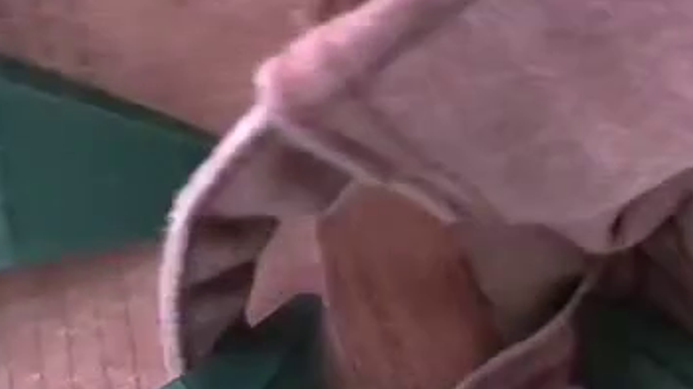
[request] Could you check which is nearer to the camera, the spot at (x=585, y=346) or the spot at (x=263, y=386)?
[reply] The spot at (x=263, y=386).
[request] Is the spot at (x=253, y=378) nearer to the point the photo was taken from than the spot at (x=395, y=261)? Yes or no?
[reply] Yes.
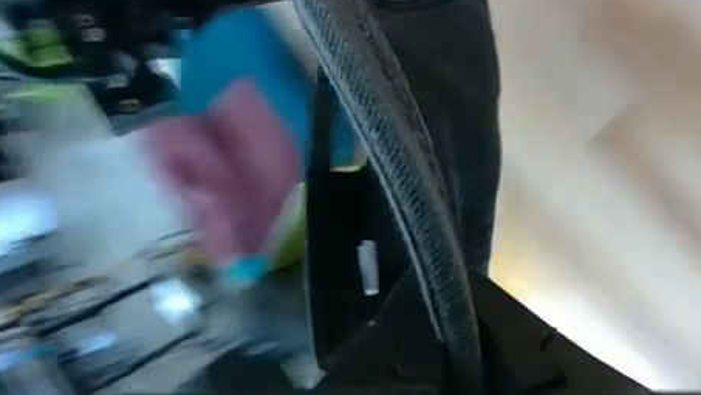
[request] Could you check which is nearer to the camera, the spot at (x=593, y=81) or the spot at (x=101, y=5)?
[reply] The spot at (x=101, y=5).
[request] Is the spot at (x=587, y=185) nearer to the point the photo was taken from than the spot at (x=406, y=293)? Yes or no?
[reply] No.
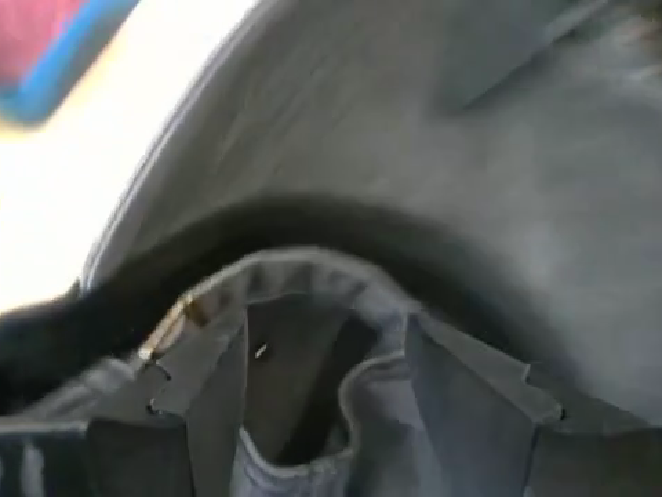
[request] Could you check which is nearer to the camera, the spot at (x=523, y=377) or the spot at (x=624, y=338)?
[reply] The spot at (x=523, y=377).
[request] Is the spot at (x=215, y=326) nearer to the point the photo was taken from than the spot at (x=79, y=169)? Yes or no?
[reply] Yes.
